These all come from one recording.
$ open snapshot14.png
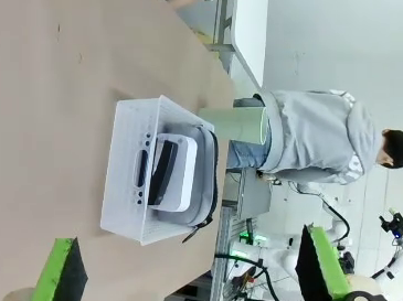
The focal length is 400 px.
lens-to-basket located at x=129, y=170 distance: 56.5 cm
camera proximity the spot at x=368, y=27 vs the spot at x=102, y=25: The spot at x=102, y=25
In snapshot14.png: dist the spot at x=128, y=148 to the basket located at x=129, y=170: 3.2 cm
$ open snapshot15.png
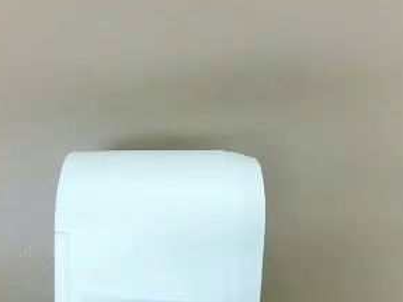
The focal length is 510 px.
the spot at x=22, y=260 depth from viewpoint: 17.1 cm
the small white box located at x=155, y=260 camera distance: 10.2 cm
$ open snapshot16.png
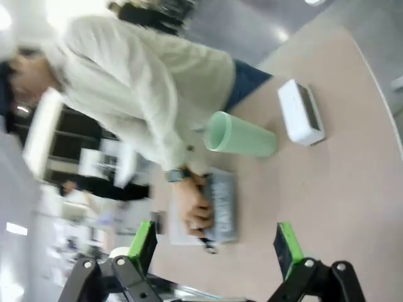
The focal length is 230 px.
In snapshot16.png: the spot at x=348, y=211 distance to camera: 33.4 cm
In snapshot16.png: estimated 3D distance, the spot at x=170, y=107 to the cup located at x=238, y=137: 17.6 cm
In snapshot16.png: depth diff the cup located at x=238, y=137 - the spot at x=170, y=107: -8.7 cm
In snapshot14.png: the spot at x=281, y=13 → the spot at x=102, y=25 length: 328.9 cm
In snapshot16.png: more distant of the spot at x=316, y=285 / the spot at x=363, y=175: The spot at x=363, y=175
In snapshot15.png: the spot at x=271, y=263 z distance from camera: 17.0 cm
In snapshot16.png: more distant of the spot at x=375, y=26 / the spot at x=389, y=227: The spot at x=375, y=26
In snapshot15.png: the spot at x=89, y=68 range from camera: 17.4 cm
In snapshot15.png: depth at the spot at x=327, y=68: 17.5 cm
